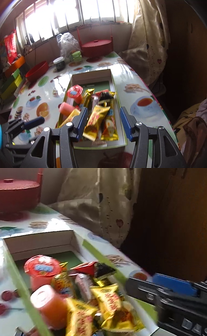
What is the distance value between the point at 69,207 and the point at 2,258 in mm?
525

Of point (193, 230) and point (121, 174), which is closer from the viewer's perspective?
point (121, 174)

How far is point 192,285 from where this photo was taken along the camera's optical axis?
0.558ft

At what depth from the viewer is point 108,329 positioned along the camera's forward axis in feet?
0.56

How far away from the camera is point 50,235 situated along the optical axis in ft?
1.01

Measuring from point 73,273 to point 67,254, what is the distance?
0.256ft

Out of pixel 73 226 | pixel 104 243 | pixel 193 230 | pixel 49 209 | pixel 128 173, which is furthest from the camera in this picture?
pixel 193 230

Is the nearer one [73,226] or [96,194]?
[73,226]

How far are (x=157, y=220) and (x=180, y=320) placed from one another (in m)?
0.94

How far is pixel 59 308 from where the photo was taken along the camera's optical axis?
0.16 metres

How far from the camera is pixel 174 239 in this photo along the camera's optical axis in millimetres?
930

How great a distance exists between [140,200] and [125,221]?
173 millimetres

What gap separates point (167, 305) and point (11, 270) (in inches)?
7.96

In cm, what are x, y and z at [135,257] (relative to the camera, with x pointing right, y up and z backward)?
(20.9, -2.8, -107.0)

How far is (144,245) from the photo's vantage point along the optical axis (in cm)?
105.3

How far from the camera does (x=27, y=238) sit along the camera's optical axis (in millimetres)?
276

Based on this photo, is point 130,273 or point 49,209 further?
point 49,209

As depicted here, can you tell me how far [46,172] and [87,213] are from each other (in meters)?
0.28

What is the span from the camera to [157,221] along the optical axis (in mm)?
962

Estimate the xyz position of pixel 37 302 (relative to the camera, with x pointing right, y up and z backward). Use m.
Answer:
(-0.066, -0.050, -0.156)

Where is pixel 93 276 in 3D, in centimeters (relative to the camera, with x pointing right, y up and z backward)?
(-1.4, -3.5, -24.5)

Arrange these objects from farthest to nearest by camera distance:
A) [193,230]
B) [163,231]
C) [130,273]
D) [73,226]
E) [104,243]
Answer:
[163,231], [193,230], [73,226], [104,243], [130,273]

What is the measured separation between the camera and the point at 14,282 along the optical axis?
212 mm
